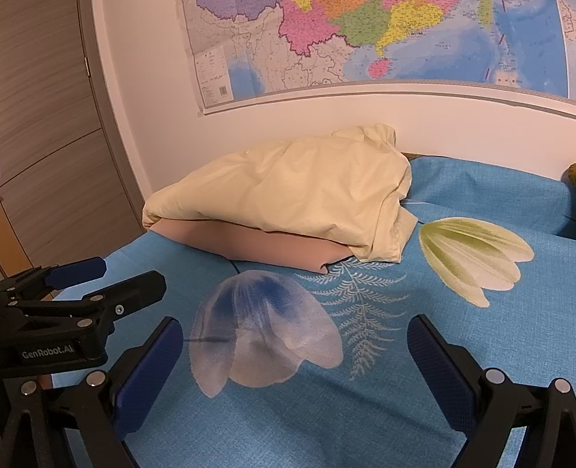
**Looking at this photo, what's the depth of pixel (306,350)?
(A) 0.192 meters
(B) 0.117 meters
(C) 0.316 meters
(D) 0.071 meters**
A

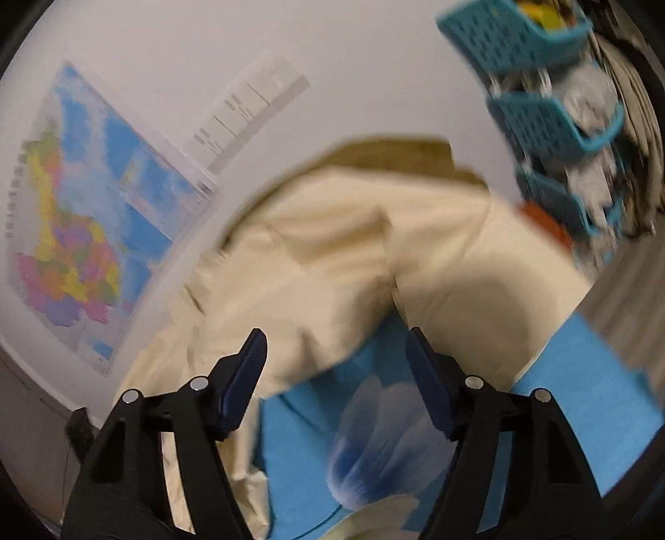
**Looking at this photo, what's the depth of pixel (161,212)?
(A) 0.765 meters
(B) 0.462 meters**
B

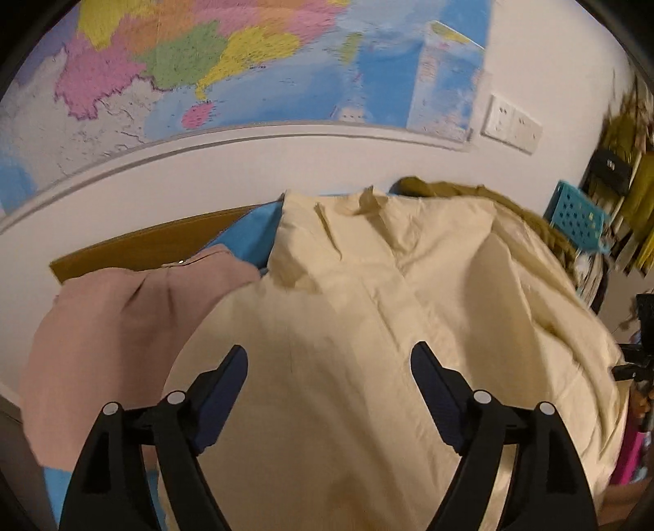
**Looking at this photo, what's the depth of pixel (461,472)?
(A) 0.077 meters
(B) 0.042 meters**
B

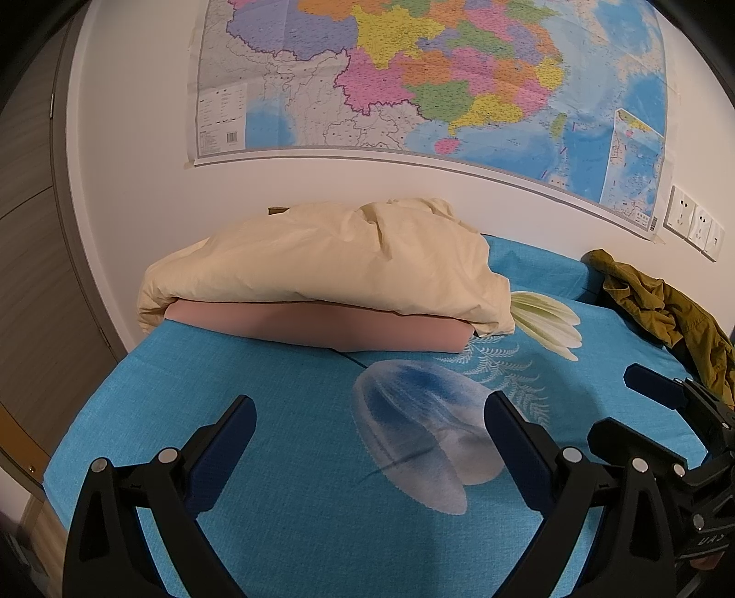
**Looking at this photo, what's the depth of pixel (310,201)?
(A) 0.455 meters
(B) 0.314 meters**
A

